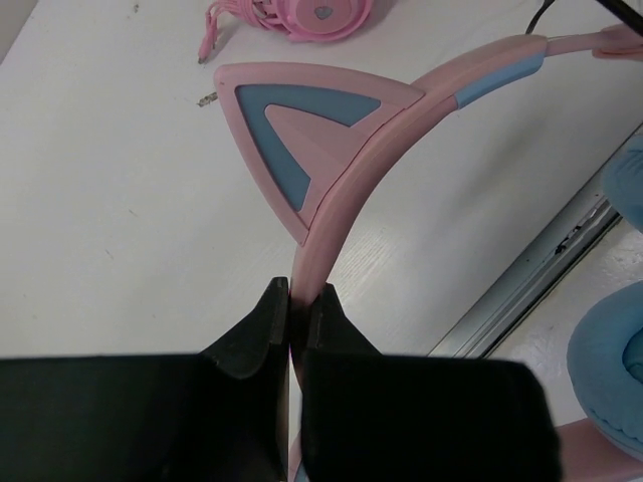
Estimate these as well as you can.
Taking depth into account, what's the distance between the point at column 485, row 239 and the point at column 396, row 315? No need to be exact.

12 cm.

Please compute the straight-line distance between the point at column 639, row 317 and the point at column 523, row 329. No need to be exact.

23 cm.

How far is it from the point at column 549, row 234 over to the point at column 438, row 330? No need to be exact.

15 cm.

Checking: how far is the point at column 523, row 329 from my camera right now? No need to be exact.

39 cm.

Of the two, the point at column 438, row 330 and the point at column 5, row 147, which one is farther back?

The point at column 5, row 147.

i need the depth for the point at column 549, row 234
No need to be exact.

39 cm.

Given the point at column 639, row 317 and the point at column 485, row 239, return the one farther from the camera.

The point at column 485, row 239.

